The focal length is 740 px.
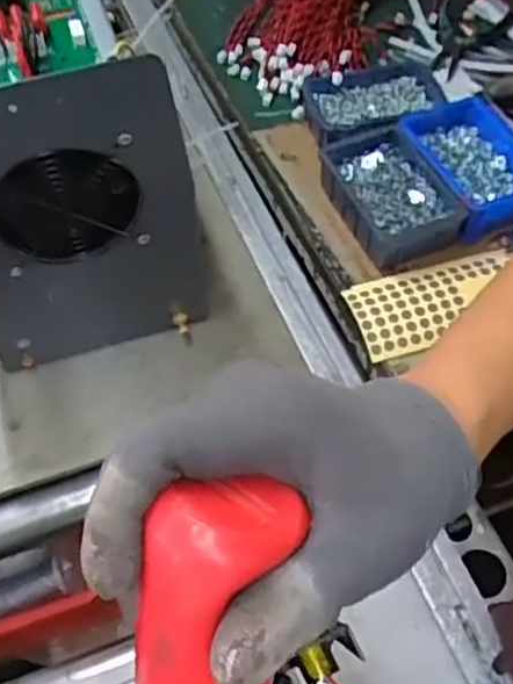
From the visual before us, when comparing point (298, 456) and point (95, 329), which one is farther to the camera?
point (95, 329)

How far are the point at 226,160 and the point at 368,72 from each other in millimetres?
203

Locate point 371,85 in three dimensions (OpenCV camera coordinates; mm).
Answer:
(133, -296, 854)

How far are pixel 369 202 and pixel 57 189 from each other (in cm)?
32.9

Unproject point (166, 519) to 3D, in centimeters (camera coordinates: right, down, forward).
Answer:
(-2.5, 4.9, 20.3)

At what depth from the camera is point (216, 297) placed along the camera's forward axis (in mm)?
737

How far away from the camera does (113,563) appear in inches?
7.97

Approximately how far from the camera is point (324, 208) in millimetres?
789

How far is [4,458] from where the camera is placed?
2.116ft

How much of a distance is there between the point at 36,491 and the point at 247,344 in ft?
0.76

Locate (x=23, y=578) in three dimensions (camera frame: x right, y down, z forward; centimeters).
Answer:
(-23.2, 23.6, 73.3)

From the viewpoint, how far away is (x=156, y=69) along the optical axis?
1.596 ft

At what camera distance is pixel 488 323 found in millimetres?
295

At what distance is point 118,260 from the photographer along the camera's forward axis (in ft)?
2.01

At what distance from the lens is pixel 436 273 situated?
0.72m

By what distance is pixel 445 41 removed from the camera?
953 millimetres

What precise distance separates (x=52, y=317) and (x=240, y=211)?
266mm

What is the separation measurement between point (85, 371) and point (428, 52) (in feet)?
2.02

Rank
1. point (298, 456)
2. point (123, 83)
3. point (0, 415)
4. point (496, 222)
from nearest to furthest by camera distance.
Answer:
point (298, 456) → point (123, 83) → point (0, 415) → point (496, 222)

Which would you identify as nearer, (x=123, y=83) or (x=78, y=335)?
(x=123, y=83)

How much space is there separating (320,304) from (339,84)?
27.4cm

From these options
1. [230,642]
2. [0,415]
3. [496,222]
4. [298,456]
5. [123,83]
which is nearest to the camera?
[230,642]

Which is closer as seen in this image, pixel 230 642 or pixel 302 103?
pixel 230 642
